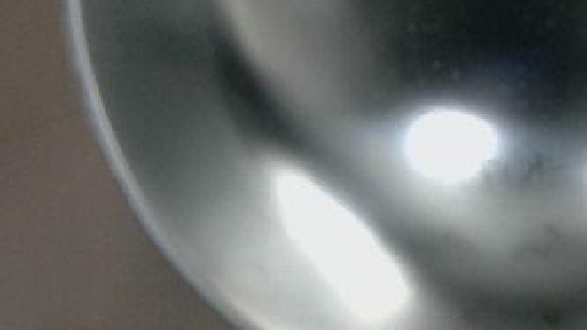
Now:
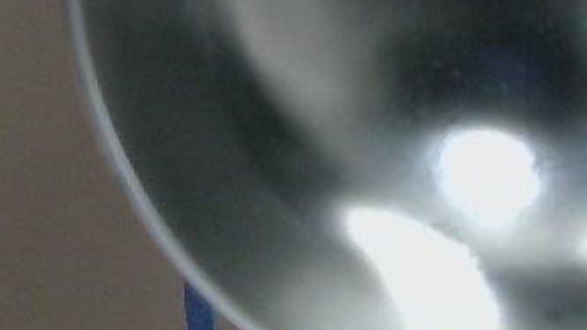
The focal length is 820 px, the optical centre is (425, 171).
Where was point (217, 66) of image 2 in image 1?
moved
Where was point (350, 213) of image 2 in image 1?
moved
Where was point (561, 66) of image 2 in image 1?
moved
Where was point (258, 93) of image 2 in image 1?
moved
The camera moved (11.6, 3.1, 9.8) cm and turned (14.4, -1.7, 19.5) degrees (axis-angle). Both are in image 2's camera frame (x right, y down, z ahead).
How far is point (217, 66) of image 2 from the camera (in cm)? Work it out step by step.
Same point in image 1: it moved, so can't triangulate
Depth by eye ≈ 11.6 cm
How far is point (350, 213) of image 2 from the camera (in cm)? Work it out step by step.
Same point in image 1: it moved, so can't triangulate
Depth by eye ≈ 12.0 cm
